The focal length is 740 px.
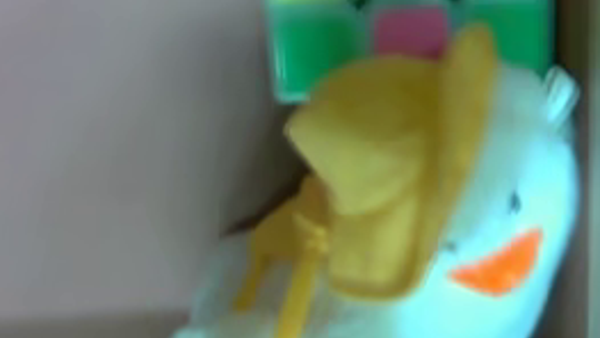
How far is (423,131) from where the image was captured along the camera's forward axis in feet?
0.426

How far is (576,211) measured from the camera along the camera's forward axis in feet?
0.452

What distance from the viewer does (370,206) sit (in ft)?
0.436

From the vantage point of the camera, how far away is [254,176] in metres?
0.217

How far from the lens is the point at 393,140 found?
0.428 feet

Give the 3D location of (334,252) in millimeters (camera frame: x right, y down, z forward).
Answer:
(7, 16, 141)

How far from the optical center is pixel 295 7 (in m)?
0.151

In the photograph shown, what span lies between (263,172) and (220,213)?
0.018m

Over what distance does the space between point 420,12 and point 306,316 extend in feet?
0.216

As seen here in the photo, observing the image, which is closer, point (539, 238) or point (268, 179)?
point (539, 238)

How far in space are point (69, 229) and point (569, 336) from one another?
14.7cm

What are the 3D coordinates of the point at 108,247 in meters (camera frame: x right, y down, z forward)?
(-0.057, 0.024, 0.226)

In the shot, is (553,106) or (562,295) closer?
(553,106)

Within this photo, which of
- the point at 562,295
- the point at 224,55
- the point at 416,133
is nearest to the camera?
the point at 416,133

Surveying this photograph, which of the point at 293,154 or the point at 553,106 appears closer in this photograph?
the point at 553,106

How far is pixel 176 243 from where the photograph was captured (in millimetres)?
224

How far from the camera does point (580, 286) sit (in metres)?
0.141

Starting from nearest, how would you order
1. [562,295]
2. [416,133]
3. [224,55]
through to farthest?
1. [416,133]
2. [562,295]
3. [224,55]

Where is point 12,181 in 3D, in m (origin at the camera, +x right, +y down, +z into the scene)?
(-0.083, 0.004, 0.223)

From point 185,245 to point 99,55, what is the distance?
0.058 metres

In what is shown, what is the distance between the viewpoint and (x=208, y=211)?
221 millimetres

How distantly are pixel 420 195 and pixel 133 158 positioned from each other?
0.113 m

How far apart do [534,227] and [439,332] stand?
2.9 centimetres
